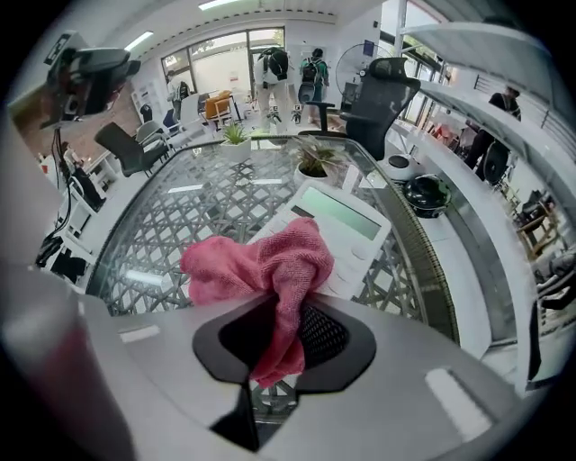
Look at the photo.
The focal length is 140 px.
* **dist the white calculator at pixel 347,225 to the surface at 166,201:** 0.35 m
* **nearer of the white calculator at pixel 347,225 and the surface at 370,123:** the white calculator at pixel 347,225
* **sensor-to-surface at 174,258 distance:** 0.16 m
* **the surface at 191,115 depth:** 1.23 m
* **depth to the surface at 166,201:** 0.23 m
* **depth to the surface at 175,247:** 0.17 m
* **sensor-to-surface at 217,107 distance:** 1.77 m
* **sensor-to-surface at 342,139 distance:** 0.37 m
